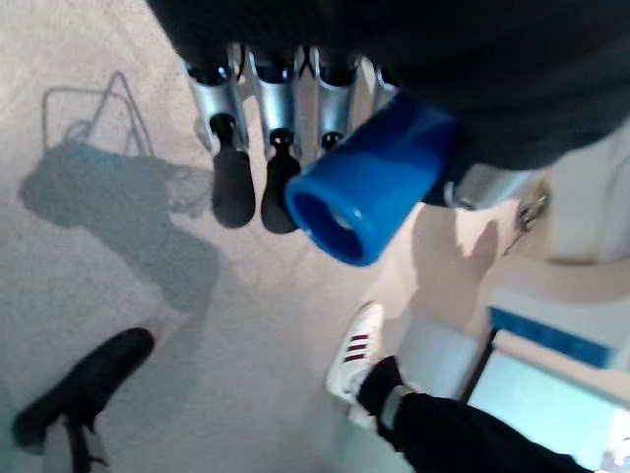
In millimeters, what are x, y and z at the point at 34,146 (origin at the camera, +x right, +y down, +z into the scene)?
(-338, -127, 363)

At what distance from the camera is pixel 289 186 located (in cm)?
8.7

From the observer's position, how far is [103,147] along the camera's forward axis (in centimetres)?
40.5

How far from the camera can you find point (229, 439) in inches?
24.78

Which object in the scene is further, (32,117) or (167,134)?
(167,134)

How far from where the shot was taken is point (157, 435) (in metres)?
0.54

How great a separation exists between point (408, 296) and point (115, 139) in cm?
81.4

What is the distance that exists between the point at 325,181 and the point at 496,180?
4.6 cm

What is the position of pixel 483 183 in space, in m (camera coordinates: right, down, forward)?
(0.044, -0.019, 0.085)

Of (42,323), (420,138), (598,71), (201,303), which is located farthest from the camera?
(201,303)

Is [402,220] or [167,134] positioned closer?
[402,220]

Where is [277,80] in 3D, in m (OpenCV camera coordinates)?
(-0.017, -0.065, 0.116)

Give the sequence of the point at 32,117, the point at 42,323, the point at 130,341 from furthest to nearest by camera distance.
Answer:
1. the point at 130,341
2. the point at 42,323
3. the point at 32,117

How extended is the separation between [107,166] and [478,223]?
44.29 inches

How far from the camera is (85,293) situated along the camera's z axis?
428 millimetres

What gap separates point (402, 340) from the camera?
990 mm

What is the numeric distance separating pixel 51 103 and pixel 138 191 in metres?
0.13

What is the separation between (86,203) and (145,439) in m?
0.40

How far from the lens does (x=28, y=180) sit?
0.37m

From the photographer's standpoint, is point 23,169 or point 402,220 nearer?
point 402,220

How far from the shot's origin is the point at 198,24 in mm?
71

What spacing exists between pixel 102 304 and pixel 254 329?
0.854 feet

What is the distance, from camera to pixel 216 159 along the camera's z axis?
0.381 feet
